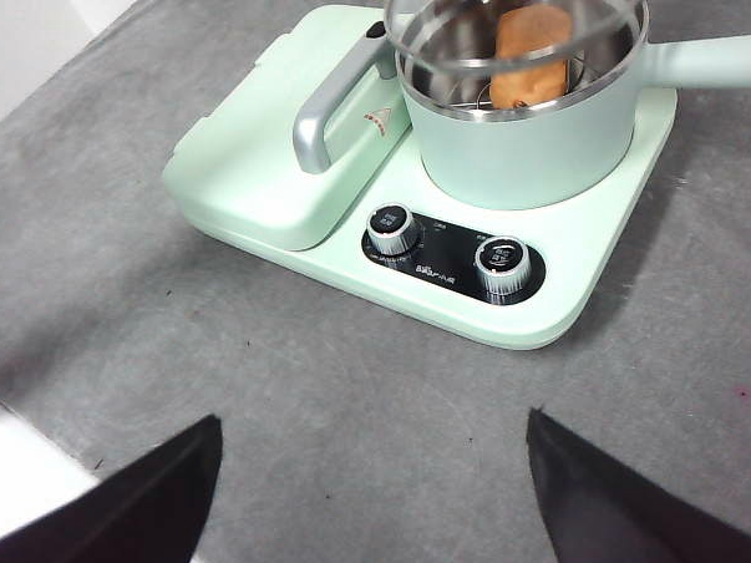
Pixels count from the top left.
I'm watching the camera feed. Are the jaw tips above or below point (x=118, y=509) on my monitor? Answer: above
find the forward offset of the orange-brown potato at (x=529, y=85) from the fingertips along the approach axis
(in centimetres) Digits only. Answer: 27.6
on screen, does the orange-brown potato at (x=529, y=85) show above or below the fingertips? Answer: above
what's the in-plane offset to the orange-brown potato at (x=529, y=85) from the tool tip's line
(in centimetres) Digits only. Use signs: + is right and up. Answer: 9.8, 6.8
